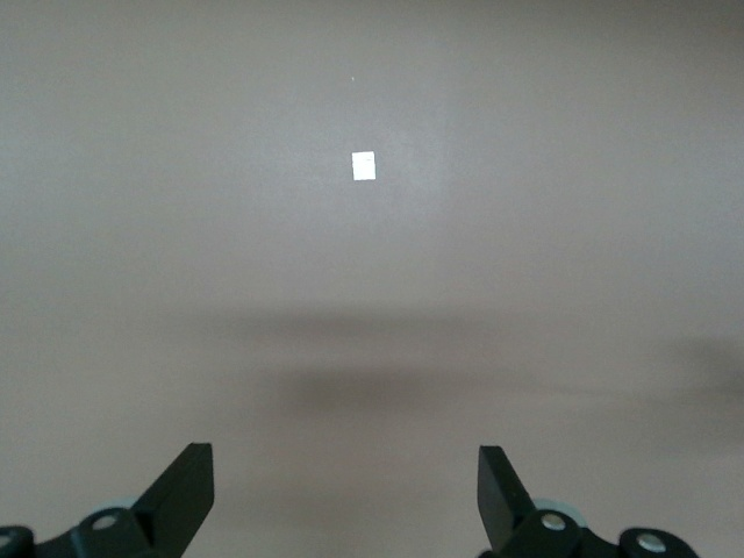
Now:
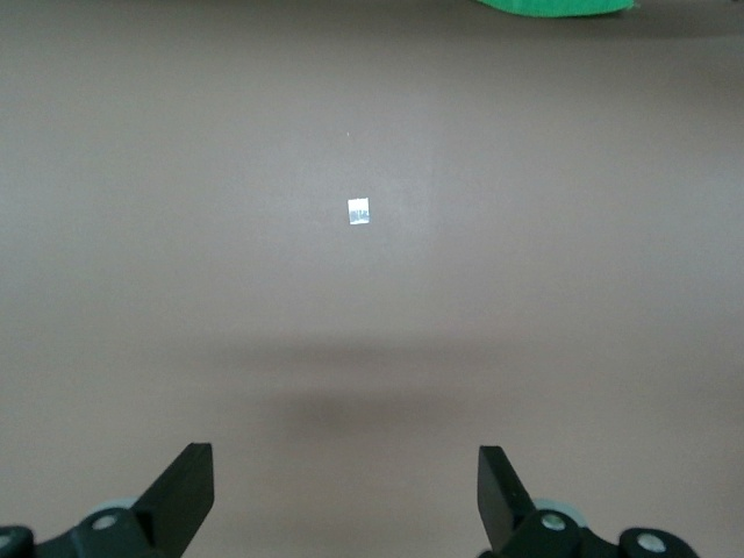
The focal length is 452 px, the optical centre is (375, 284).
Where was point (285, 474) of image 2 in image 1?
[286, 448]
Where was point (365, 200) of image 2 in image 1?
[371, 154]
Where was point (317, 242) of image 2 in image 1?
[319, 201]
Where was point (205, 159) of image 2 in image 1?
[193, 108]
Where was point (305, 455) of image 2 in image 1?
[307, 428]
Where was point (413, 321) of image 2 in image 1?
[422, 287]
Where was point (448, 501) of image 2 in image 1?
[457, 475]
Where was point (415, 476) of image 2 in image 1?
[424, 449]
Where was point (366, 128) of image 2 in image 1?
[372, 72]
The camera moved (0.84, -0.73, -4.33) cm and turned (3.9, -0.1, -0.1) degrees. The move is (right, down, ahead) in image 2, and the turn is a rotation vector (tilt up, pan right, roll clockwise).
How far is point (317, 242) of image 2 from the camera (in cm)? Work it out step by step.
Same point in image 1: (319, 201)
Lens distortion: small
Without the rotation = (319, 201) rotated by (-3.9, 0.1, 0.1) degrees = (320, 232)
Parallax in y = 232 - 242 = -10 px
Pixels from centre = 232 - 284 = -52 px
Depth = (focal length * move down - pixels from centre * move ahead) / parallax = (452 * (-0.73) - (-52) * (-4.33)) / (-10) = (-329.96 - 225.16) / (-10) = -555.12 / (-10) = 55.5 cm
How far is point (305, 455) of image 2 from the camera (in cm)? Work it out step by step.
Same point in image 1: (307, 428)
Lens distortion: small
Without the rotation = (307, 428) rotated by (-3.9, 0.1, 0.1) degrees = (306, 463)
Parallax in y = 463 - 455 = 8 px, too small to triangulate
Estimated depth ≈ 57.6 cm
